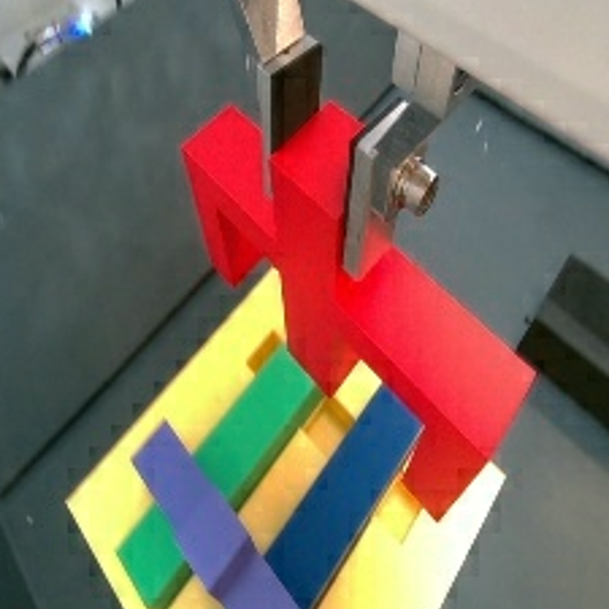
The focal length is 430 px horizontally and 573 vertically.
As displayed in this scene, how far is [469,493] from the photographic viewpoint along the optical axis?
305 millimetres

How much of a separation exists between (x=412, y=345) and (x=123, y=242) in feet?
1.10

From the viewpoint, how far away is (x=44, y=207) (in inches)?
14.54

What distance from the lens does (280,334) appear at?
36.5cm

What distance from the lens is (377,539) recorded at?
295 mm

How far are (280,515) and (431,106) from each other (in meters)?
0.26

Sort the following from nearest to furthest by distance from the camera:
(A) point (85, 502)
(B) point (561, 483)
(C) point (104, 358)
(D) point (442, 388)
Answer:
(D) point (442, 388) → (A) point (85, 502) → (B) point (561, 483) → (C) point (104, 358)

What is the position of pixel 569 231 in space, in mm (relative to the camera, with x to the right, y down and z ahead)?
(294, -61, 470)

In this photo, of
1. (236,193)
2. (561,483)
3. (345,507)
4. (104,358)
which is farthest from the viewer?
(104,358)

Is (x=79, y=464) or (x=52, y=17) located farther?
(x=52, y=17)

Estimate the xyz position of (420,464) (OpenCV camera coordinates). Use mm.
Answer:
(48, 50, 178)

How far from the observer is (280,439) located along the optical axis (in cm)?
31.0

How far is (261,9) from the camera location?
123mm

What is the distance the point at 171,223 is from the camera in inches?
16.93

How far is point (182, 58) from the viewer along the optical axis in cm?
42.6

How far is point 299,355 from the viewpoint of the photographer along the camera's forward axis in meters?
0.22

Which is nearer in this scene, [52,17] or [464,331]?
[464,331]

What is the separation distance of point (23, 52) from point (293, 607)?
2.356 ft

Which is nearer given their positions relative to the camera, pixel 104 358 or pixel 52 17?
pixel 104 358

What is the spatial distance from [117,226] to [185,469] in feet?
0.70

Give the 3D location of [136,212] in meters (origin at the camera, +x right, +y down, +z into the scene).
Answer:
(-0.165, -0.068, 0.411)

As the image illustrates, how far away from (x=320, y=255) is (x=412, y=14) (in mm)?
86

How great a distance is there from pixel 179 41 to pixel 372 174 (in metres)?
0.38
